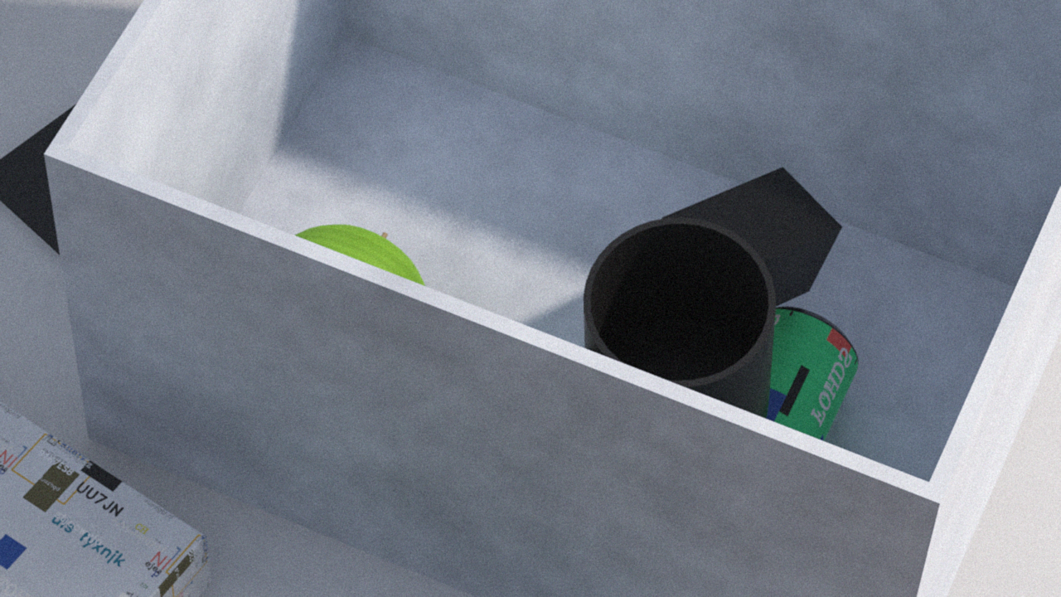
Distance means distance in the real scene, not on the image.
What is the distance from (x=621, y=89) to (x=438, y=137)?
9.4 centimetres

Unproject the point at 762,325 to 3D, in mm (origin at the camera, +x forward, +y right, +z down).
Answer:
(1460, 98, 11)

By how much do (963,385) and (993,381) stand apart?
10.08 inches

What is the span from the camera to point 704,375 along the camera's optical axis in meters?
1.501

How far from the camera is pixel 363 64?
1.679 metres

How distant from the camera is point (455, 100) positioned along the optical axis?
1.668m

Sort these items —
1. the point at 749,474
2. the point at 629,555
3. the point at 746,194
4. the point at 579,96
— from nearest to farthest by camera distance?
the point at 749,474
the point at 629,555
the point at 746,194
the point at 579,96

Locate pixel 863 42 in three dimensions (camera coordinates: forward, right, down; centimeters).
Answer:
(152.3, 14.6, -11.2)

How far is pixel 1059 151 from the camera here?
5.001ft

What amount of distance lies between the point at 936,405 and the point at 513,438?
26.4cm

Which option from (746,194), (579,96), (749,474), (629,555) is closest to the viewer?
(749,474)

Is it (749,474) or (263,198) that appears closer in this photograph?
(749,474)

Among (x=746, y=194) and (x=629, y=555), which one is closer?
(x=629, y=555)

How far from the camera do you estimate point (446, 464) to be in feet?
4.724

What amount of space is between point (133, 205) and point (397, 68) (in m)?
0.320

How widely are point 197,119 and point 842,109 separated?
0.953 feet

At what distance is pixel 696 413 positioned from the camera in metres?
1.324

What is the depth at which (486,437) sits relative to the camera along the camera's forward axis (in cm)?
140.7

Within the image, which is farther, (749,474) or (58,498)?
(58,498)

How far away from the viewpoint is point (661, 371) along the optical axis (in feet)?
4.928

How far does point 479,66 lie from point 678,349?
222 millimetres

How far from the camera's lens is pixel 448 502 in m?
1.466

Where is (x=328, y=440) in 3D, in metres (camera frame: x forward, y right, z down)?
(1.467, -0.085, 0.060)
